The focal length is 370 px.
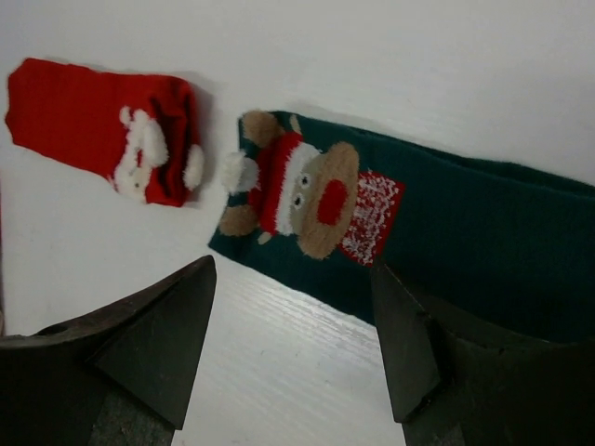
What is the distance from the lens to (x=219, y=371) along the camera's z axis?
0.748 ft

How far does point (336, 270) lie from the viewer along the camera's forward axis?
17.6 centimetres

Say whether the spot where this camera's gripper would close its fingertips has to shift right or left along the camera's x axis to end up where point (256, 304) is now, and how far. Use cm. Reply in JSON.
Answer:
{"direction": "left", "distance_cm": 2.3}

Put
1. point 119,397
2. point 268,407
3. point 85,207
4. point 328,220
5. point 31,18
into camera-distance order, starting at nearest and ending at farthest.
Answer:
point 119,397 < point 328,220 < point 268,407 < point 85,207 < point 31,18

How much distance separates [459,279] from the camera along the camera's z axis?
0.147m

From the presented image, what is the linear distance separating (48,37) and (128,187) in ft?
0.613

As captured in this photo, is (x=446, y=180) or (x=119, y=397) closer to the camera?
(x=119, y=397)

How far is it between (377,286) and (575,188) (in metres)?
0.080

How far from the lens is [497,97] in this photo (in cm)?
14.8

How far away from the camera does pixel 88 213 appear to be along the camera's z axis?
0.294 meters

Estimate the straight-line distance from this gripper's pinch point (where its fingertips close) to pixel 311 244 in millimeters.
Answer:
33

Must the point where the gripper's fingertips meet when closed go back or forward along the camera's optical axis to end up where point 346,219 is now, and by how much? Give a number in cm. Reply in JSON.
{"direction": "forward", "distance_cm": 2.2}

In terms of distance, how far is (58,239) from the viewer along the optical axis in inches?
12.55

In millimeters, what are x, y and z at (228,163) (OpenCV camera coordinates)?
(-38, -29, 182)

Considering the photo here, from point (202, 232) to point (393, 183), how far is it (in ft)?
0.423

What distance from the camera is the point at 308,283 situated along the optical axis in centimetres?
18.5

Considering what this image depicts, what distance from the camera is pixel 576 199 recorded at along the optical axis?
12.8 centimetres

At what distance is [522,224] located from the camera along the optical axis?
13.6cm

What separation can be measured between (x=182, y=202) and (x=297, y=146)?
0.090 meters

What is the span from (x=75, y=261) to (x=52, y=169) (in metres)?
0.087

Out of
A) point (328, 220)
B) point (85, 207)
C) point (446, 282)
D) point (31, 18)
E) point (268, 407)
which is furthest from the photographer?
point (31, 18)

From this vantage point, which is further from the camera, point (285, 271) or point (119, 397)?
point (285, 271)

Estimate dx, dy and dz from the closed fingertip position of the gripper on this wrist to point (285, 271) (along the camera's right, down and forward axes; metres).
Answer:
(-0.005, 0.008, 0.042)

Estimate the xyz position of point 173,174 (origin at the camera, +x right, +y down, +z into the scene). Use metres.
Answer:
(-0.079, -0.028, 0.219)

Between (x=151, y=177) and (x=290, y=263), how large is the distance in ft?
0.344

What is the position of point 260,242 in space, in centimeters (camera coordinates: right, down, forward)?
(-2.4, 1.2, 19.5)

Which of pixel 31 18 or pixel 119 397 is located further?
pixel 31 18
